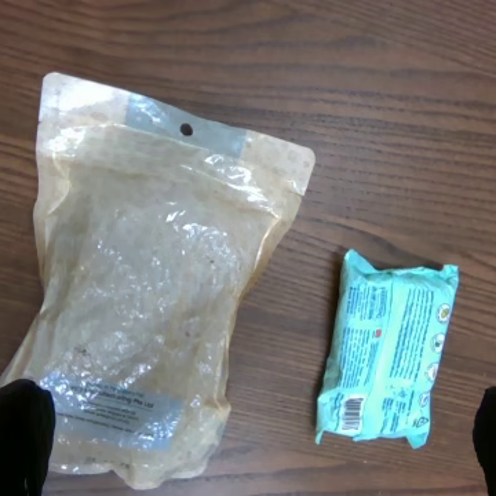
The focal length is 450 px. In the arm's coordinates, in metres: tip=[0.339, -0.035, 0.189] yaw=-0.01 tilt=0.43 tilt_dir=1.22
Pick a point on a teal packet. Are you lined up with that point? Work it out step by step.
Teal packet: at (397, 302)
Where the gripper would land: (213, 292)
Error right in the picture ≈ 0.114 m
Error up in the picture ≈ -0.009 m
Picture right, in the arm's axes = (cos(yaw), sin(yaw)) = (cos(-0.01), sin(-0.01)) = (1.000, -0.010)
Picture up, in the arm's axes = (-sin(yaw), cos(yaw)) = (0.010, 1.000)
Move = error right · picture right + error up · picture up = 0.114 · (1.000, -0.010) + (-0.009) · (0.010, 1.000) = (0.114, -0.010) m
Target = tip + move = (0.339, -0.035) + (0.114, -0.010) = (0.453, -0.045) m
Length of the move = √(0.114² + (-0.010)²) = 0.114 m
Lined up (within 0.02 m)? 0.114 ≥ 0.02, so no
